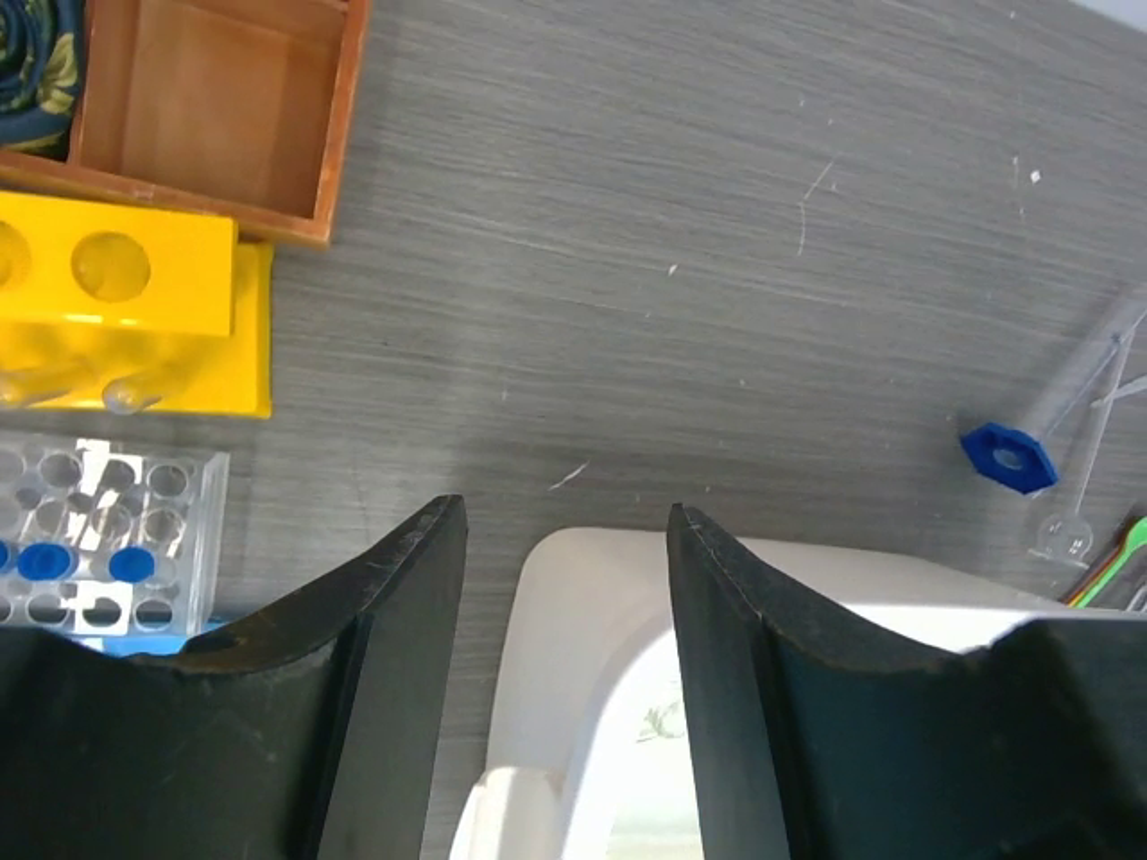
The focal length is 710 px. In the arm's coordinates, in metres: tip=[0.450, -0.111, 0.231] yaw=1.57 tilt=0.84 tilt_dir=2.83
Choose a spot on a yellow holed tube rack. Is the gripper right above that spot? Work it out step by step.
Yellow holed tube rack: pixel (205, 296)
Where the gripper would land: (429, 430)
Error right in the image ≈ -0.084 m
Error up in the image ≈ 0.053 m
Image right, in the arm's axes = (cos(yaw), sin(yaw)) = (cos(1.57), sin(1.57)) = (0.001, 1.000)
Image up, in the arm's axes = (-sin(yaw), cos(yaw)) = (-1.000, 0.001)
Move = error right · image right + error up · image up = -0.084 · (0.001, 1.000) + 0.053 · (-1.000, 0.001) = (-0.053, -0.084) m
Target = tip + move = (0.450, -0.111) + (-0.053, -0.084) = (0.397, -0.195) m
Length of the move = √((-0.053)² + (-0.084)²) = 0.099 m
Lined up (within 0.02 m)? 0.099 ≥ 0.02, so no
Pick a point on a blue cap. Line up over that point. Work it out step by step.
Blue cap: pixel (1006, 455)
Where the gripper would land: (429, 430)
Error right in the image ≈ 0.351 m
Error up in the image ≈ -0.021 m
Image right, in the arm's axes = (cos(yaw), sin(yaw)) = (cos(1.57), sin(1.57)) = (0.001, 1.000)
Image up, in the arm's axes = (-sin(yaw), cos(yaw)) = (-1.000, 0.001)
Move = error right · image right + error up · image up = 0.351 · (0.001, 1.000) + (-0.021) · (-1.000, 0.001) = (0.021, 0.351) m
Target = tip + move = (0.450, -0.111) + (0.021, 0.351) = (0.471, 0.240) m
Length of the move = √(0.021² + 0.351²) = 0.352 m
Lined up before the move (within 0.02 m)? 0.352 ≥ 0.02, so no
